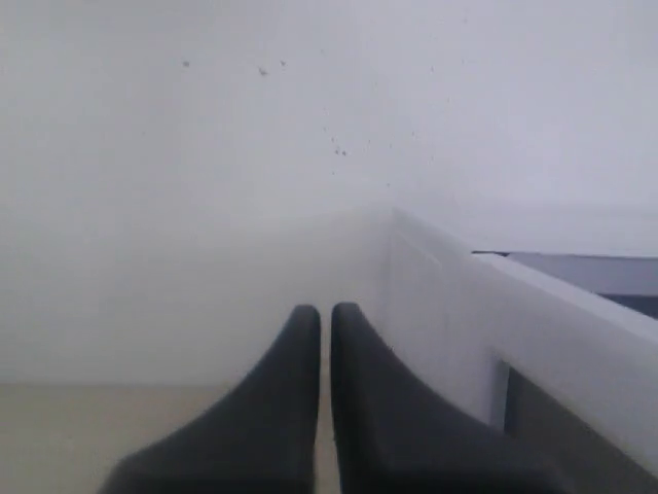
Query: Camera-to-door at (463, 310) range? In centimetres, please. No need to be exact. Number only.
Result: 36
Query: From the camera's point of view, is point (384, 376) or point (30, 218) farther away?
Result: point (30, 218)
Query: need distance the door at (463, 310) to point (128, 426)
In centimetres, please. No need to be exact. Number only.
Result: 41
Query: I need the actual distance from point (348, 281) to point (633, 93), not the on-screen one. In centimetres, please. No need to be exact. Number only.
Result: 42
Query: Please tell me the depth of point (220, 273) as seen from the camera. In centimetres, please. No need to be exact. Number only.
Result: 62
